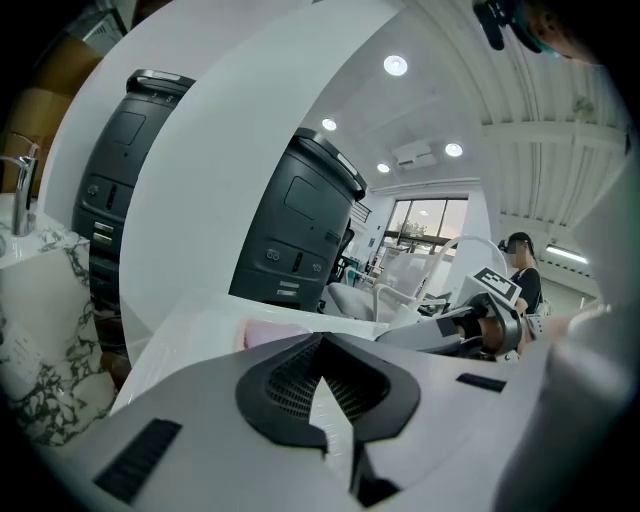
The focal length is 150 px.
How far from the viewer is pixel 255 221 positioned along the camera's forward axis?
48.9 cm

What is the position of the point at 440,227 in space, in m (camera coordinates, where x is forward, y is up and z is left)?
(4.642, 1.172, -4.444)

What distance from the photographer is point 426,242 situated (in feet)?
16.37

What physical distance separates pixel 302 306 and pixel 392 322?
1.577 feet

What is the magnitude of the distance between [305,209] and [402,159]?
20.569 ft

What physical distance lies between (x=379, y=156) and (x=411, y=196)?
2.31 m

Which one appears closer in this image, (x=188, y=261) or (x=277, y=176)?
(x=188, y=261)

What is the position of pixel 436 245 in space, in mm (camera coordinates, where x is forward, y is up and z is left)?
(4608, 491, -4169)

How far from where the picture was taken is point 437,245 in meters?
4.57

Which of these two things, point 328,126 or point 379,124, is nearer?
point 379,124

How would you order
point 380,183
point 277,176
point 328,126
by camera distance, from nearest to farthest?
point 277,176 < point 328,126 < point 380,183

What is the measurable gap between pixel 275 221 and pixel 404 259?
3.441 feet

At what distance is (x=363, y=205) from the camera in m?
6.70

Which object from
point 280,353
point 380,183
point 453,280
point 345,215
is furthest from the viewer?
point 380,183

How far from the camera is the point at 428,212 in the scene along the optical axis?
522.1cm

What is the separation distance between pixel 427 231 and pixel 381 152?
3.55m

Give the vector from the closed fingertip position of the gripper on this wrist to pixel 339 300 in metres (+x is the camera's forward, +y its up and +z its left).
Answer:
(0.753, -0.190, -0.106)

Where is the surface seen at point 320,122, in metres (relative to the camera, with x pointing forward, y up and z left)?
(4.298, 4.902, -0.013)

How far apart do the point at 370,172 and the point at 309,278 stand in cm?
709.5

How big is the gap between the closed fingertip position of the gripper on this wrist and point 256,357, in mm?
59

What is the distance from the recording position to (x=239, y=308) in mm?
224

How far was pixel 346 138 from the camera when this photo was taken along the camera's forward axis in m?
4.81

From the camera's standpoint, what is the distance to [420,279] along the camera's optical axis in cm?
82.2

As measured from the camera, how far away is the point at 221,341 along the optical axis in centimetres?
15.6

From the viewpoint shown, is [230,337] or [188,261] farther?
[188,261]

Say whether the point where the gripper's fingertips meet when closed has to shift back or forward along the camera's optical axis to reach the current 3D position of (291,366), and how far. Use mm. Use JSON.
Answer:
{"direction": "back", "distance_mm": 39}

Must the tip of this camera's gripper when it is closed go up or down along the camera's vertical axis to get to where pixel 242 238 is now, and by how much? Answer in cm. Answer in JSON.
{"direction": "up", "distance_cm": 8.7}
